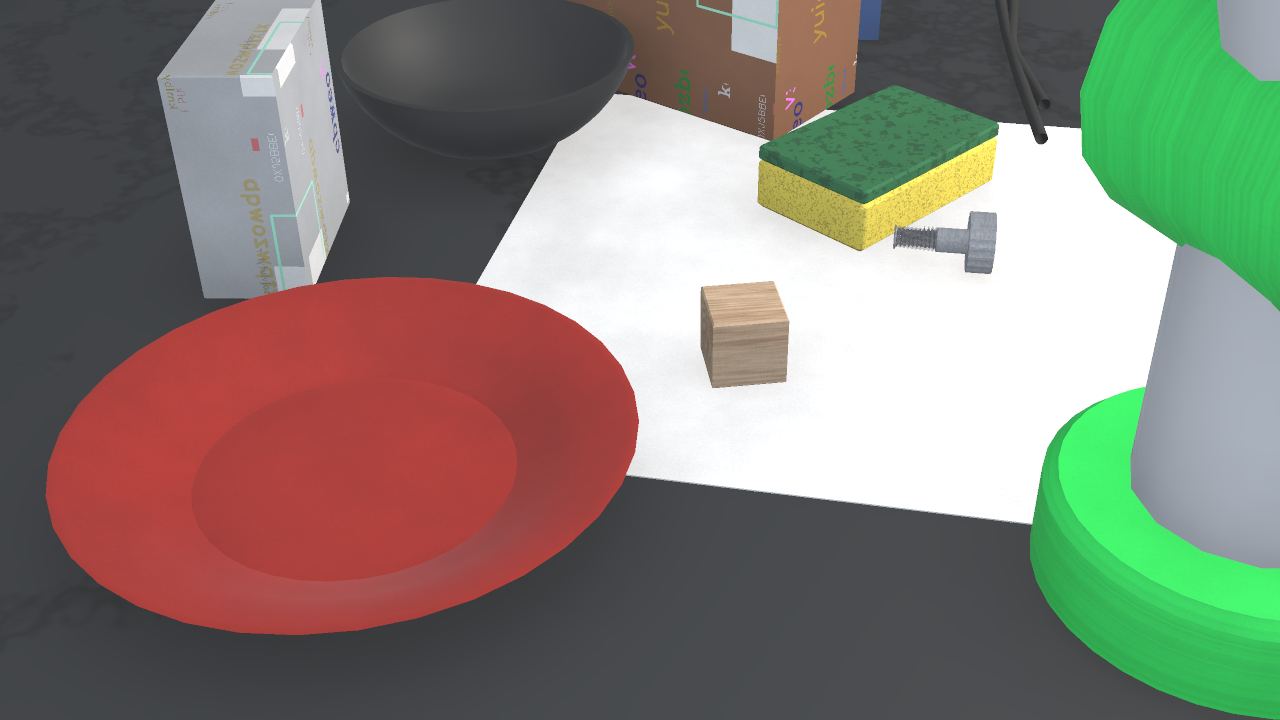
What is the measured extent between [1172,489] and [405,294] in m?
0.276

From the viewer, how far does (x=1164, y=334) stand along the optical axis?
0.389 metres

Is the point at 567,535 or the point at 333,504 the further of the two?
the point at 333,504

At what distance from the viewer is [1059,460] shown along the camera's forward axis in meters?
0.428

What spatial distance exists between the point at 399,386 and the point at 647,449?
0.093m

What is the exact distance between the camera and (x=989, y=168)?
63.7 centimetres

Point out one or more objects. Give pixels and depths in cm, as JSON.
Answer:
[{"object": "plate", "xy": [342, 455], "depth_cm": 48.5}, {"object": "bolt", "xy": [957, 240], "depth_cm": 57.4}]

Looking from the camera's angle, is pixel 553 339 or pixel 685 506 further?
pixel 553 339

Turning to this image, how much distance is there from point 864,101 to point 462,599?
0.338 metres

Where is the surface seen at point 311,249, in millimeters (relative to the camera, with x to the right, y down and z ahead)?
(-128, -43, 576)

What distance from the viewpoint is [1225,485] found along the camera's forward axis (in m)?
0.381

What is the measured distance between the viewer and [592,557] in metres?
0.449

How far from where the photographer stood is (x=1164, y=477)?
397 mm

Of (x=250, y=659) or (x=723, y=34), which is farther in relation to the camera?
(x=723, y=34)

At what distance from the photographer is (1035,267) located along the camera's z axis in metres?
0.585

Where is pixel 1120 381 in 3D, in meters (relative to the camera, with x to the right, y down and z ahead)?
(0.169, 0.008, 0.520)

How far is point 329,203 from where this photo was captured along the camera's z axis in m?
0.603

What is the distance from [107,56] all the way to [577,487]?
46.3 centimetres
